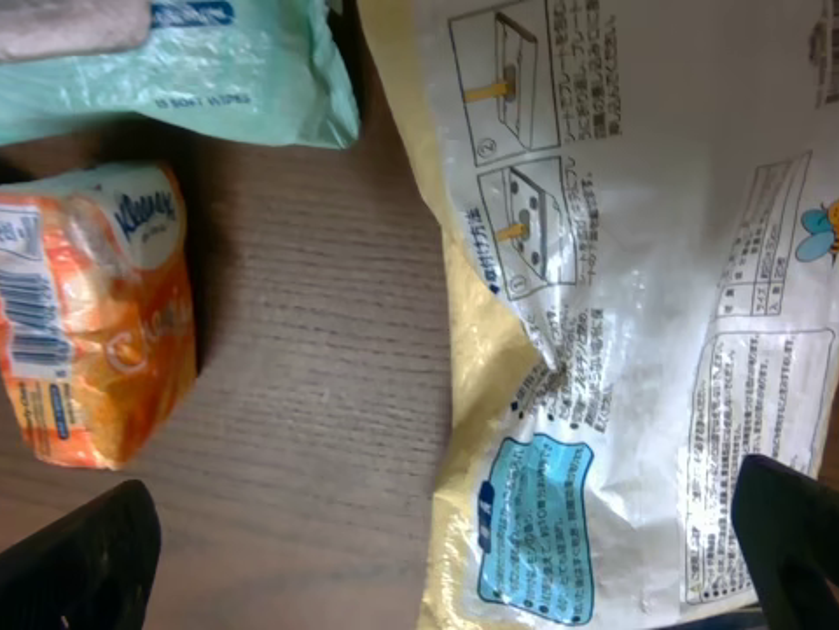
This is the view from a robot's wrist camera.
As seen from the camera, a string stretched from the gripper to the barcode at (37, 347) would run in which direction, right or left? Left
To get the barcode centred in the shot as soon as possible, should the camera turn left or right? Left
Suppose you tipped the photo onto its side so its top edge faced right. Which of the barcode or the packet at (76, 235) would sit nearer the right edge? The packet
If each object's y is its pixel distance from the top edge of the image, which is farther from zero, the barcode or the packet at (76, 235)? The barcode
